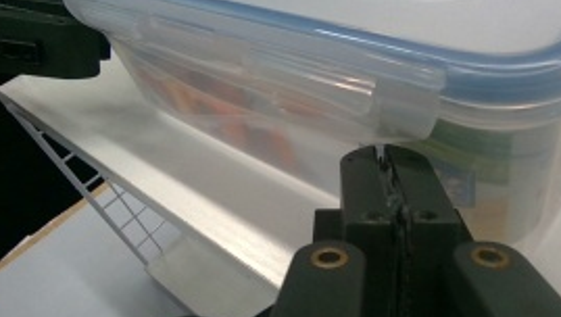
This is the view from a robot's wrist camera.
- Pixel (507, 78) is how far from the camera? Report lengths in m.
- 0.087 metres.
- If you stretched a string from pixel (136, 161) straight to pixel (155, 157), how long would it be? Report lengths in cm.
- 0.8 centimetres.
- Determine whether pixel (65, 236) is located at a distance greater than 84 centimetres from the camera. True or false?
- False.
